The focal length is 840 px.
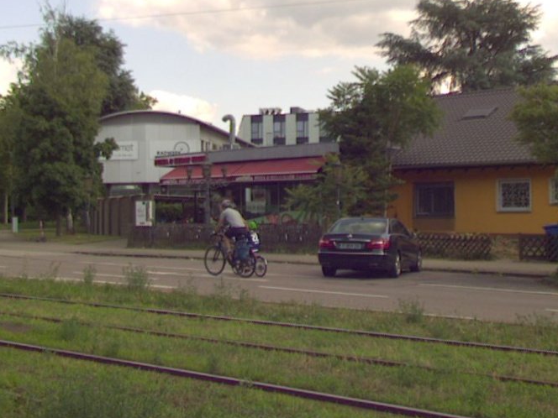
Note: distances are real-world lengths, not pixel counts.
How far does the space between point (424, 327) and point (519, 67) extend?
56.3 meters

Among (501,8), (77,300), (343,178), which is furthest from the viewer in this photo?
(501,8)

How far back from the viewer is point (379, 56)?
65513mm

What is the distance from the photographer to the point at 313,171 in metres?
33.1

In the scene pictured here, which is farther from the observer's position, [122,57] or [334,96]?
[122,57]

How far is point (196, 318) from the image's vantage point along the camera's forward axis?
454 inches

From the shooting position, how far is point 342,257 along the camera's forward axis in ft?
63.4

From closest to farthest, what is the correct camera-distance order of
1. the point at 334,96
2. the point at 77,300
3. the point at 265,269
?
the point at 77,300
the point at 265,269
the point at 334,96

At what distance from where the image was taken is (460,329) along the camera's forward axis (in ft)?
32.9

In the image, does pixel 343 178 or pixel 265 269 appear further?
pixel 343 178

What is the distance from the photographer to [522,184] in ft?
109

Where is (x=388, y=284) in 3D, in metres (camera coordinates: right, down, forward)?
(2.46, 1.62, 18.78)

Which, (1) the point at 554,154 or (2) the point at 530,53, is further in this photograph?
(2) the point at 530,53

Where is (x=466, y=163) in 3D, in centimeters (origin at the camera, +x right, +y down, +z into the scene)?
(745, -177, 3323)

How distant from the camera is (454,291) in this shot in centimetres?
1688

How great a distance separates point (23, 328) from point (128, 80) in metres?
66.5

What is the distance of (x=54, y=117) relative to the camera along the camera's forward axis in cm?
4464

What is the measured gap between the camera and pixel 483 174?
34.0m

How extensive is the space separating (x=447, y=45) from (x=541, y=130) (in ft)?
142

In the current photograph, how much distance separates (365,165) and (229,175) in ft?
22.1

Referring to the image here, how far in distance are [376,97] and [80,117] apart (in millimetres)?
17538

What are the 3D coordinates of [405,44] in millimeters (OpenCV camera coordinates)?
(9699, -12229, 63920)

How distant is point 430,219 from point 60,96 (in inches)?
898
